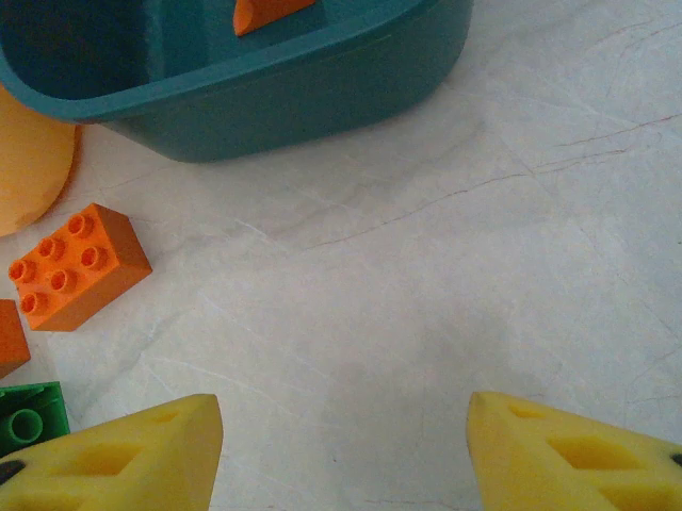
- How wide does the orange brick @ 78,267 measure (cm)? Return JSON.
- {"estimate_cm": 3.6}
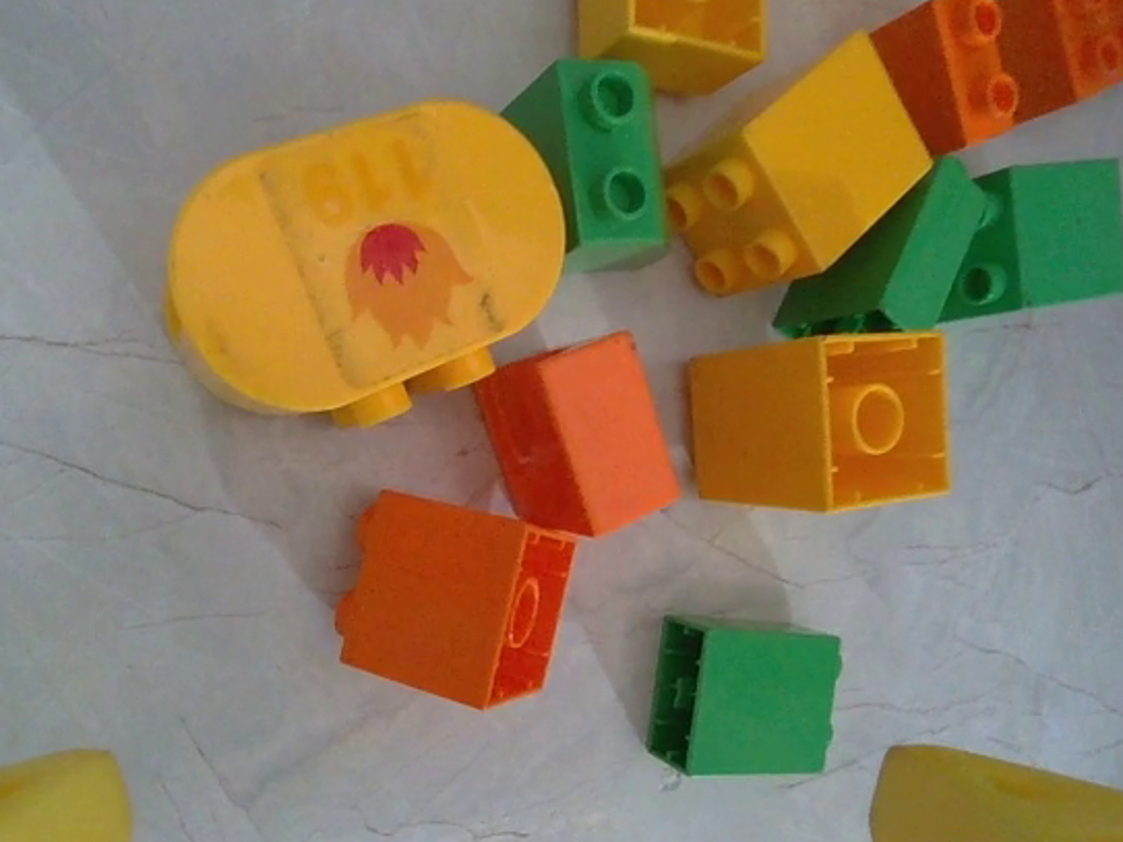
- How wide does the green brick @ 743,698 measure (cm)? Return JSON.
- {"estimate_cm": 4.0}
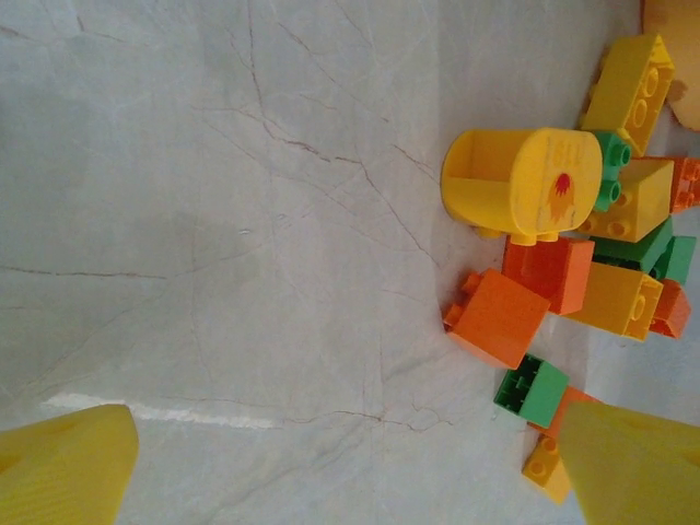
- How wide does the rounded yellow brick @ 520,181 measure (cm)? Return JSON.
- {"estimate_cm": 3.7}
